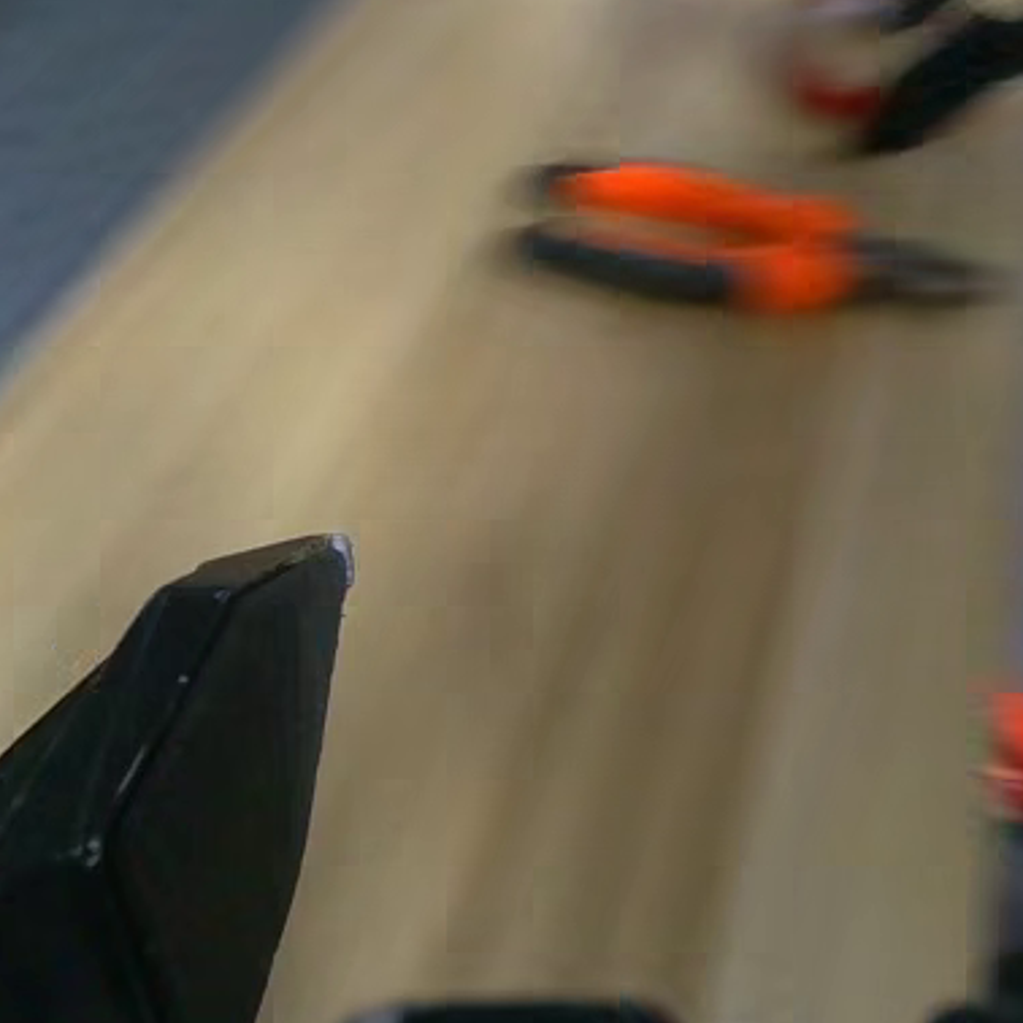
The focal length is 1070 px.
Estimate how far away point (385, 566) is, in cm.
25.4
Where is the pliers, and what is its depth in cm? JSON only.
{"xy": [772, 253], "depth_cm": 31.8}
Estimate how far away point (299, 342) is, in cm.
29.6
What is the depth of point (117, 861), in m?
0.060
